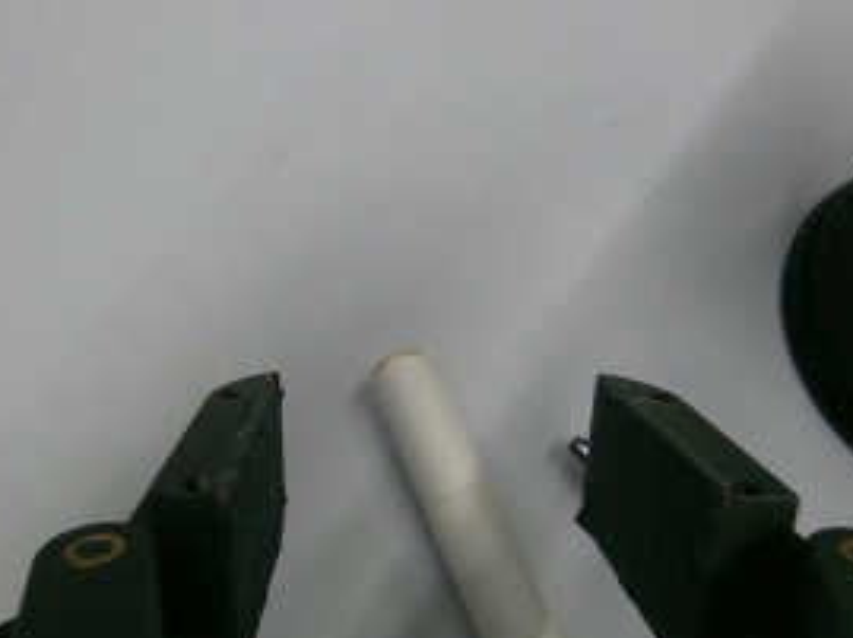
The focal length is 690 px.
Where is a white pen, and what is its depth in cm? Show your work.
Position in the image: (474, 547)
Endpoints: (451, 582), (521, 550)
Span in pixels = √((521 - 451)² + (582 - 550)²) = 77 px
Physical span ≈ 1.3 cm
Distance from the camera = focal length · physical span / span in pixels = 690 · 1.3 / 77 = 11.6 cm
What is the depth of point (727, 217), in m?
0.153
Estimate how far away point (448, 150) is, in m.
0.159
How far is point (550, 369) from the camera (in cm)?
14.0
